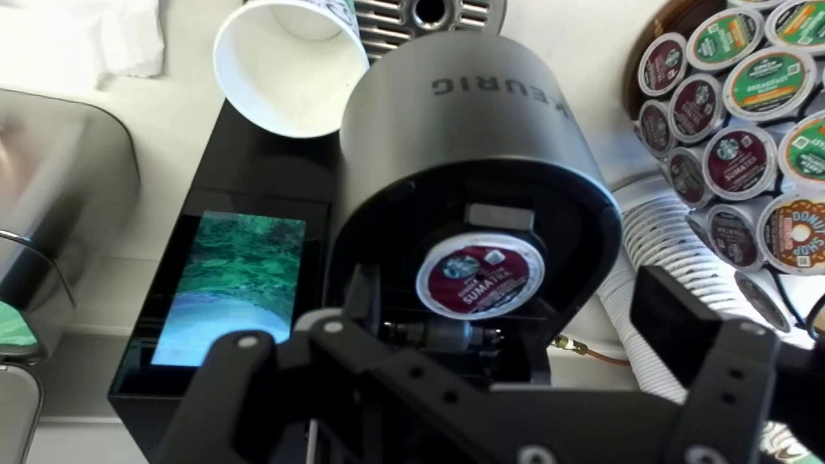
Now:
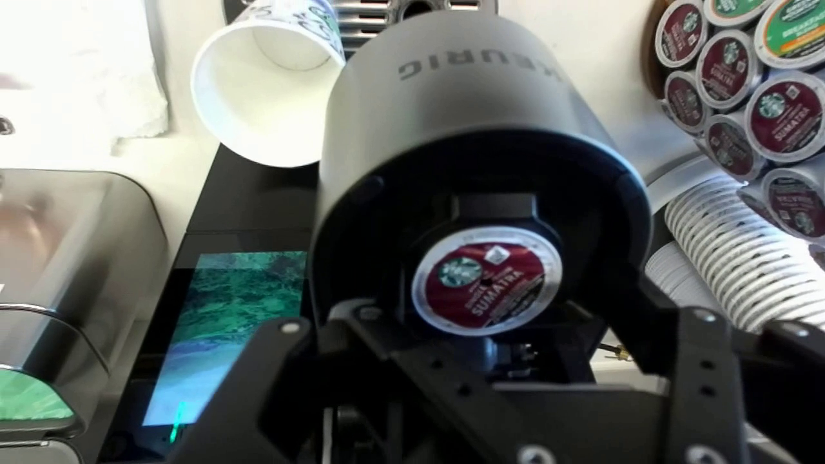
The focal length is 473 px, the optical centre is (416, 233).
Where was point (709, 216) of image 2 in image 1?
[656, 231]
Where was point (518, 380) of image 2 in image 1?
[486, 360]
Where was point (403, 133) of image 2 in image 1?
[435, 147]
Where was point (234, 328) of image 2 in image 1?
[236, 285]
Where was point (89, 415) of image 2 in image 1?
[54, 345]
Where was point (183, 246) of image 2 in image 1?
[188, 200]
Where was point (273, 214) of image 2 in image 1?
[275, 181]
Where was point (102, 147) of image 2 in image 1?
[87, 79]
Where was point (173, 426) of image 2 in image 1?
[180, 367]
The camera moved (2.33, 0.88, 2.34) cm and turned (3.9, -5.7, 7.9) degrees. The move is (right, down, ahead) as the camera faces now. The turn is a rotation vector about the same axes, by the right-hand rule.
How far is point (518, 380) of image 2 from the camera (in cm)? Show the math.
Match in image 1: (486, 360)
Lens distortion: small
Corrected for the turn = (486, 360) rotated by (-3.9, 5.7, -7.9) degrees = (557, 384)
Shift in x = 557 - 518 = 39 px
Pixels from centre = 557 - 416 = 141 px
Depth = (focal length * move right - pixels from centre * move ahead) / shift = (473 * 2.33 - 141 * 2.34) / 39 = (1102.09 - 329.94) / 39 = 772.15 / 39 = 19.8 cm
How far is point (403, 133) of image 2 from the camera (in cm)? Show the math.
Match in image 1: (435, 147)
Lens distortion: small
Corrected for the turn = (435, 147) rotated by (-3.9, 5.7, -7.9) degrees = (472, 174)
Shift in x = 472 - 403 = 69 px
Pixels from centre = 472 - 416 = 56 px
Depth = (focal length * move right - pixels from centre * move ahead) / shift = (473 * 2.33 - 56 * 2.34) / 69 = (1102.09 - 131.04) / 69 = 971.05 / 69 = 14.1 cm
